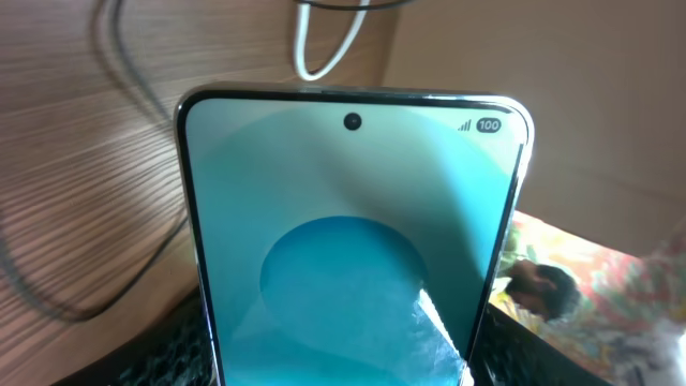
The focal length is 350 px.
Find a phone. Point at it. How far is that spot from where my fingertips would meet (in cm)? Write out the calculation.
Where the fingertips would meet: pixel (340, 317), depth: about 9.5 cm
Phone: pixel (354, 182), depth: about 7.5 cm
Ahead = object depth - fingertip depth = 7.5 - 9.5 = -2.0 cm
Right of the fingertips: about 0.3 cm
Down from the fingertips: about -3.6 cm
Distance = sqrt(ahead^2 + right^2 + down^2) = sqrt((-2.0)^2 + 0.3^2 + (-3.6)^2) = 4.1 cm
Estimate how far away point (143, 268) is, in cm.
33.0
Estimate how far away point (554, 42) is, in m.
0.604
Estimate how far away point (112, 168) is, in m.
0.258
